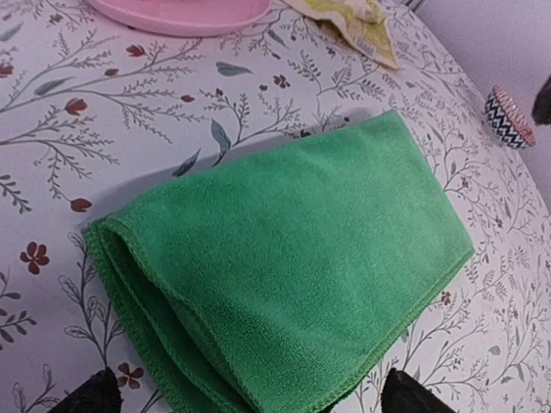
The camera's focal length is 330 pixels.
Keeping the pale yellow printed towel at x=356, y=16 where it is, which way must the green towel at x=263, y=277 be moved to reach it, right or left?
=> Right.
Would a robot that picked up the pink saucer at x=210, y=14 and carried it to the green towel at x=263, y=277 need to move it farther from the camera or closer to the camera?
=> Closer.
Which side should the pink saucer at x=210, y=14 be moved toward, right or left in this photo, to come in line with the gripper?
=> Right.
Moving the green towel at x=263, y=277 so it sits at the pale yellow printed towel at x=356, y=16: farther from the camera, or closer to the camera?
=> Farther.
Which vertical direction in the frame moves the gripper toward the pink saucer at x=210, y=14?
=> Up.
